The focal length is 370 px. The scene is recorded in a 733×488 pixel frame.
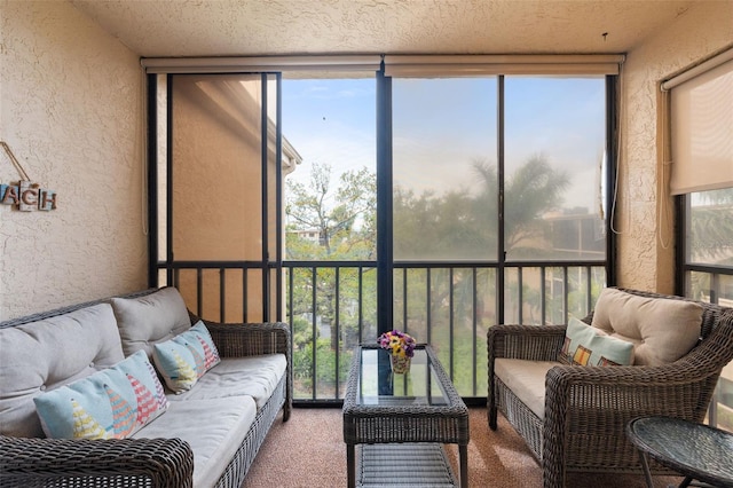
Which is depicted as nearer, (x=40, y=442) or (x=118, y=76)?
(x=40, y=442)

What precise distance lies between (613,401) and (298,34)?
2.65 m

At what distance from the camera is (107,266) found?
2307 mm

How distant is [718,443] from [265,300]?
8.14ft

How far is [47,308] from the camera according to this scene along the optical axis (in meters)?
1.89

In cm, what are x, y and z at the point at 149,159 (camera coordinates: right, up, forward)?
(-160, 62, 273)

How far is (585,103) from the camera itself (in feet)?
9.00

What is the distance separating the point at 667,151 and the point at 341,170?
219cm

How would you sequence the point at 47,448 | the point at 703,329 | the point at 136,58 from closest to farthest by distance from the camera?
the point at 47,448 → the point at 703,329 → the point at 136,58

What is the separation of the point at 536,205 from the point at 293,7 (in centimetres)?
208

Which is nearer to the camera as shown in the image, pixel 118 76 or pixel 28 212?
pixel 28 212

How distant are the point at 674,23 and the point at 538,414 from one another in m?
2.43

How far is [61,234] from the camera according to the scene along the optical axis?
1.96 metres

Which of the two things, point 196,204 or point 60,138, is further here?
point 196,204

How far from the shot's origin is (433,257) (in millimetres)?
2777

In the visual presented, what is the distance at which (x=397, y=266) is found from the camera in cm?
274

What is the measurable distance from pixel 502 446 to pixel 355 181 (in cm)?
206

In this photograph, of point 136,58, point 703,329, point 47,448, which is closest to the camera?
point 47,448

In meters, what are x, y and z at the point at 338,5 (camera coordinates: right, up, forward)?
(-0.16, 1.35, 2.09)

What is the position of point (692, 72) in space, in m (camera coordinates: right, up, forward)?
(1.87, 0.98, 2.13)

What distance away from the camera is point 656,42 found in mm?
2361

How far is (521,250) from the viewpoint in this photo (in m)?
2.75

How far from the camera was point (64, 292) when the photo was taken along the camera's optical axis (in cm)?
198
